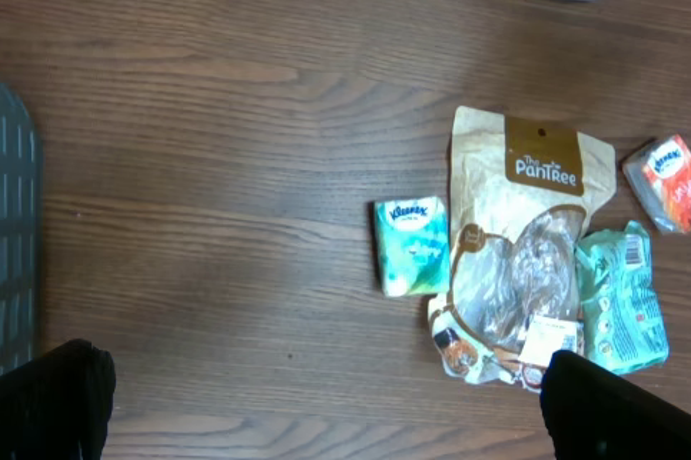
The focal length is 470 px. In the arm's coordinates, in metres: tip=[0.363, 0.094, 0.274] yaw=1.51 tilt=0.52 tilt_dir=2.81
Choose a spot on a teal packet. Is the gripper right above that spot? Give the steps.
Teal packet: pixel (627, 346)
Where the gripper would land: (267, 261)
Offset right in the picture ~ 0.299 m
Offset up in the picture ~ -0.070 m
Picture right, in the arm's axes = (cos(yaw), sin(yaw)) = (cos(1.51), sin(1.51)) = (0.061, 0.998)
Picture up, in the arm's axes = (-sin(yaw), cos(yaw)) = (-0.998, 0.061)
Move = offset right * picture right + offset up * picture up = 0.299 * (0.061, 0.998) + (-0.070) * (-0.998, 0.061) = (0.088, 0.294) m
Target = tip + move = (0.363, 0.094) + (0.088, 0.294) = (0.451, 0.388) m
Distance to move = sqrt(0.088**2 + 0.294**2) = 0.307 m
Lined up (within 0.02 m)? 0.307 >= 0.02, so no
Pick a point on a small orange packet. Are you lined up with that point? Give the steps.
Small orange packet: pixel (665, 175)
Where the gripper would land: (267, 261)
Offset right in the picture ~ 0.341 m
Offset up in the picture ~ 0.076 m
Picture right, in the arm's axes = (cos(yaw), sin(yaw)) = (cos(1.51), sin(1.51)) = (0.061, 0.998)
Picture up, in the arm's axes = (-sin(yaw), cos(yaw)) = (-0.998, 0.061)
Move = offset right * picture right + offset up * picture up = 0.341 * (0.061, 0.998) + 0.076 * (-0.998, 0.061) = (-0.055, 0.345) m
Target = tip + move = (0.363, 0.094) + (-0.055, 0.345) = (0.308, 0.439) m
Distance to move = sqrt((-0.055)**2 + 0.345**2) = 0.349 m
Lined up (within 0.02 m)? 0.349 >= 0.02, so no
